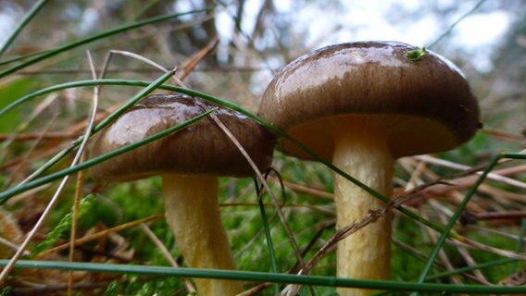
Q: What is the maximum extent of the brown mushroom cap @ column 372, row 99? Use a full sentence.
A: The overall length of the brown mushroom cap @ column 372, row 99 works out to 4.4cm.
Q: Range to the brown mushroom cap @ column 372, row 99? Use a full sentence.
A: Along the camera's viewing axis, the brown mushroom cap @ column 372, row 99 is 12.2cm out.
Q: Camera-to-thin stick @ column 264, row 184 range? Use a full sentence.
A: The distance from the camera to the thin stick @ column 264, row 184 comes out to 12.9cm.
